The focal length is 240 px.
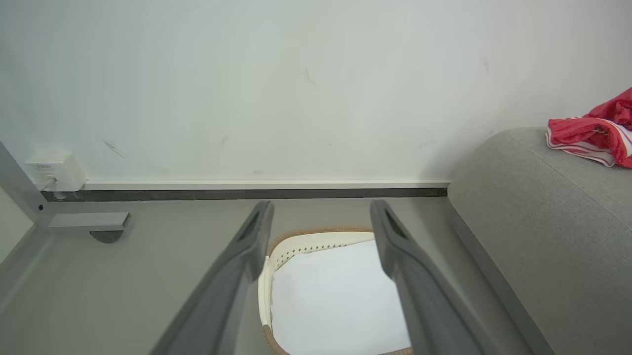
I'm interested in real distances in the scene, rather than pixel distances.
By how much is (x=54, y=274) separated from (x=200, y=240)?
31.7 cm

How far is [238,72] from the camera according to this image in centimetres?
51.9

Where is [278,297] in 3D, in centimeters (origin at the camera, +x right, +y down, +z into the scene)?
(-7.3, 20.6, 45.5)

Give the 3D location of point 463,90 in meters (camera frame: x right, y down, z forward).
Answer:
(0.381, -0.253, 0.614)

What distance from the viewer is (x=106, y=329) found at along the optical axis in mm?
445

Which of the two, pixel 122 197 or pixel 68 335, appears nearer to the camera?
pixel 68 335

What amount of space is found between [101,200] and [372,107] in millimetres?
794

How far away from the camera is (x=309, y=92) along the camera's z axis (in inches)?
22.37

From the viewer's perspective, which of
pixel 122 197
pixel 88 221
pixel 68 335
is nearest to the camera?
pixel 68 335

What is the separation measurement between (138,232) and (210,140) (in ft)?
1.002

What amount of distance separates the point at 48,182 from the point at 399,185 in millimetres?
957

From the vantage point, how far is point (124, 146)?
591 mm

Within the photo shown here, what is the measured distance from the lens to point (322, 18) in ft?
1.556

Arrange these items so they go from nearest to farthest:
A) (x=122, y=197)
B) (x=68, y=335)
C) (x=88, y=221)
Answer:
(x=68, y=335)
(x=88, y=221)
(x=122, y=197)

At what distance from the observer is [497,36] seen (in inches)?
21.03

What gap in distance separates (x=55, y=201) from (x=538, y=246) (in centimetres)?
116.1

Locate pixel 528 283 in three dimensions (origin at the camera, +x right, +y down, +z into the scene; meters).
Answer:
(0.415, 0.187, 0.456)

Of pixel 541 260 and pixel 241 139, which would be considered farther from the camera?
pixel 241 139

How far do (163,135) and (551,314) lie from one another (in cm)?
89.5

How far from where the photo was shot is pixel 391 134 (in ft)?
2.208

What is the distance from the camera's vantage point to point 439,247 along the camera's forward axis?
0.689 metres

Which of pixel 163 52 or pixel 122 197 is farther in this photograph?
pixel 122 197

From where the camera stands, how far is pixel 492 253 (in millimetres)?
540
